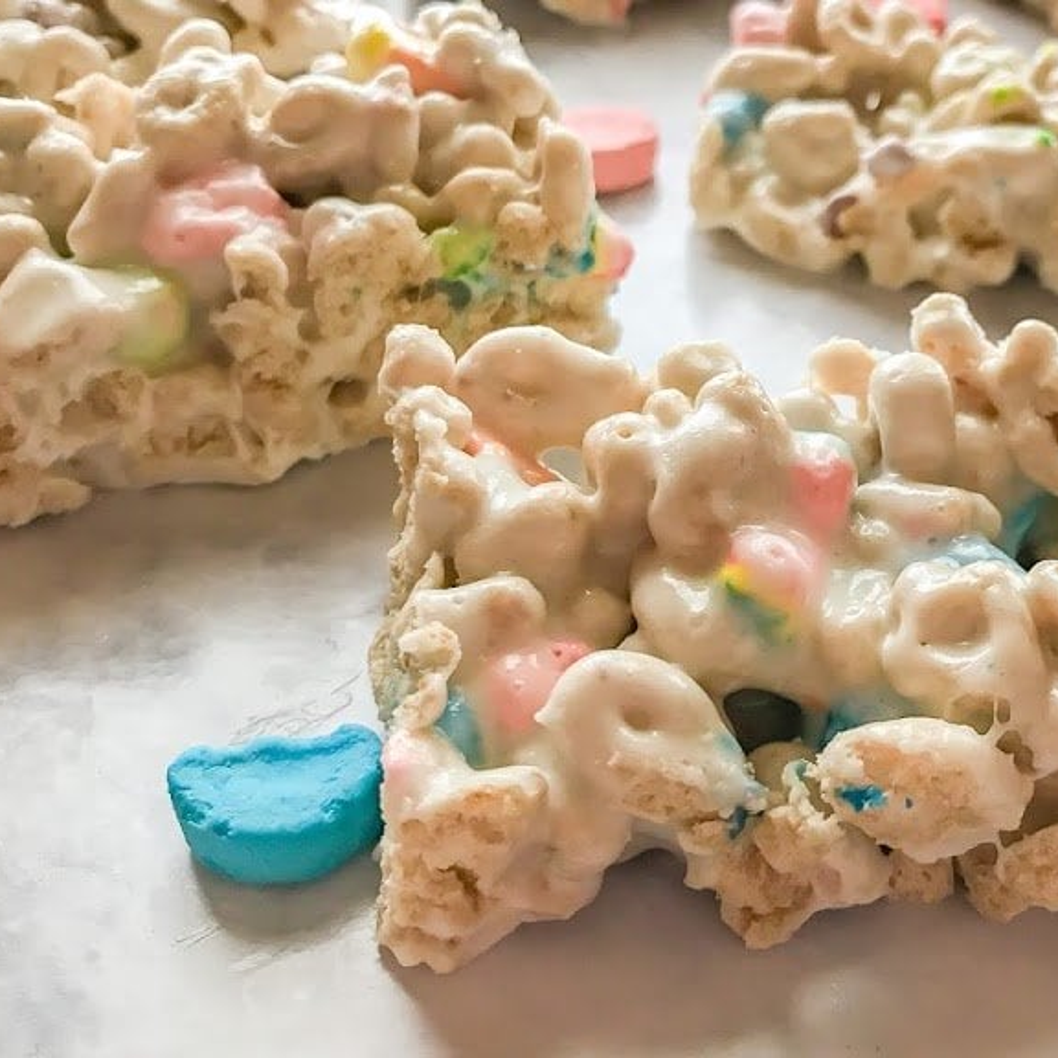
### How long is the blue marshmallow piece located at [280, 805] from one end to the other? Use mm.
14 mm

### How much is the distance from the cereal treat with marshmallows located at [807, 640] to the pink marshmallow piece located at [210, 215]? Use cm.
6.3 cm

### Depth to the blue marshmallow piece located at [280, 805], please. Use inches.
7.2 in

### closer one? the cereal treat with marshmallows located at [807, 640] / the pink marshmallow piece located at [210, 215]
The cereal treat with marshmallows

